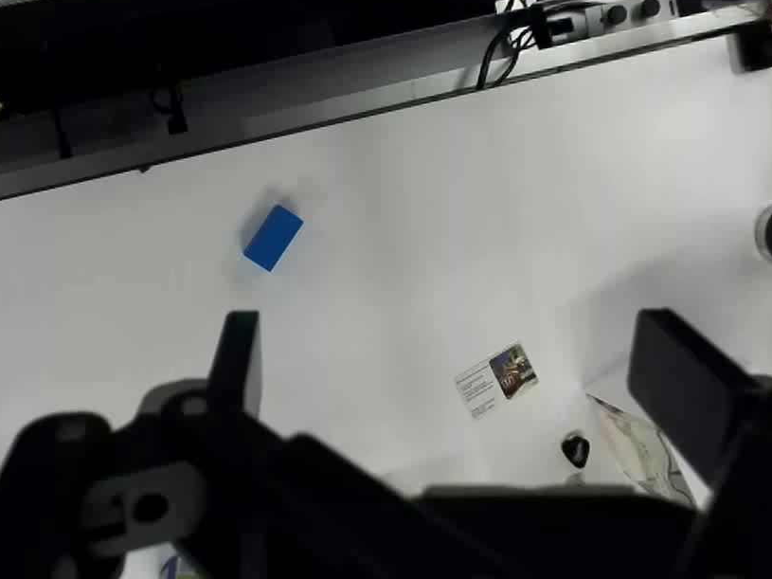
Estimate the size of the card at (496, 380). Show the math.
Actual span ≈ 8.3 cm
Endpoints: (463, 400), (529, 361)
Span in pixels = √((529 − 463)² + (400 − 361)²) = 77 px
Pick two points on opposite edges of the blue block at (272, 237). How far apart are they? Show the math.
Actual span ≈ 6.0 cm
Endpoints: (256, 262), (290, 212)
Span in pixels = √((290 − 256)² + (262 − 212)²) = 60 px
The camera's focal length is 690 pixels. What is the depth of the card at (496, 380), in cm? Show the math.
Depth = focal length × actual span ÷ span in pixels = 690 × 8.3 ÷ 77 = 74.4 cm
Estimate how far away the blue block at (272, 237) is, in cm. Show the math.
Depth = focal length × actual span ÷ span in pixels = 690 × 6.0 ÷ 60 = 69.0 cm
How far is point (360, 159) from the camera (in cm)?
70.5
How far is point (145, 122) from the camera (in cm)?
99.8
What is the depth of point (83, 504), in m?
0.095
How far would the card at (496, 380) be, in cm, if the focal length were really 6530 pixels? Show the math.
Depth = focal length × actual span ÷ span in pixels = 6530 × 8.3 ÷ 77 = 703.9 cm
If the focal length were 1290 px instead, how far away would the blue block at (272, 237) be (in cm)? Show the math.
Depth = focal length × actual span ÷ span in pixels = 1290 × 6.0 ÷ 60 = 129.0 cm
